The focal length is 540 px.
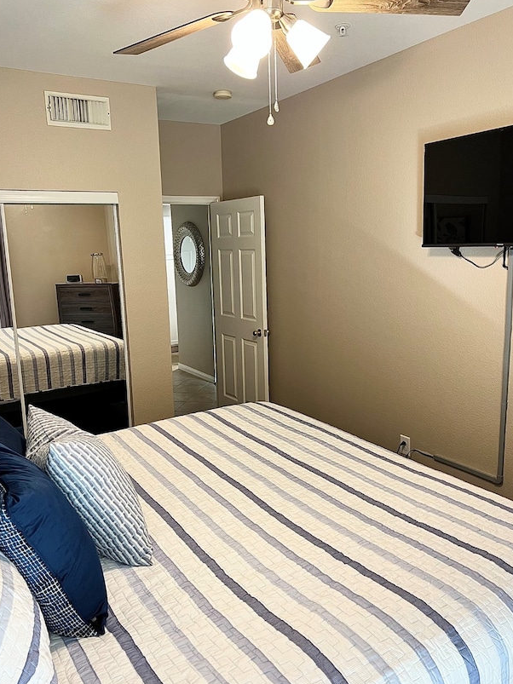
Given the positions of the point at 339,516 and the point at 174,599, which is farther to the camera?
the point at 339,516

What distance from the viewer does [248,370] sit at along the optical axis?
15.1 ft

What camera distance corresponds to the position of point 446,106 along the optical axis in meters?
2.89

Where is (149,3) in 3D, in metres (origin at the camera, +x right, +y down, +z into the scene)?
(-0.46, -1.47, 2.33)

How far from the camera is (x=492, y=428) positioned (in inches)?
113

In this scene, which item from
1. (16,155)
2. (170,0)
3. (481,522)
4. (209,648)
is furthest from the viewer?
(16,155)

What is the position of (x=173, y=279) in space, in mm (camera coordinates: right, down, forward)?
(-1080, -809, 6987)

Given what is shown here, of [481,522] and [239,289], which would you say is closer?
[481,522]

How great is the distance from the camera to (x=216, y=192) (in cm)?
491

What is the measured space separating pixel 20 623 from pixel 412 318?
8.79 feet

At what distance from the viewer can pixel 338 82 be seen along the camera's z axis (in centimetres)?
355

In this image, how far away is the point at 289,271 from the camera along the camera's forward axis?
13.9 ft

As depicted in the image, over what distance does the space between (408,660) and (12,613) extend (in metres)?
0.85

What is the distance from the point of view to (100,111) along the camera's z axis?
348 cm

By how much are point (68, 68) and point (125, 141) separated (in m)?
0.56

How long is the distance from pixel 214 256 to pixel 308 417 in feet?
8.22

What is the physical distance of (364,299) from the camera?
3.57 meters

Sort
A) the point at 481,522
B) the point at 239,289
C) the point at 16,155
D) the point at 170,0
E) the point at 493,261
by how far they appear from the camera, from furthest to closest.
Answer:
the point at 239,289 > the point at 16,155 > the point at 493,261 > the point at 170,0 > the point at 481,522

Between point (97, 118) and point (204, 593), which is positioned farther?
point (97, 118)

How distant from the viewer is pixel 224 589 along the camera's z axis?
4.77ft

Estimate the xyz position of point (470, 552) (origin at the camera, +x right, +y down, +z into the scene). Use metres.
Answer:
(0.61, 0.60, 1.53)

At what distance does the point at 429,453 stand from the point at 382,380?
0.55 meters

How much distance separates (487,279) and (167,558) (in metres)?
2.11
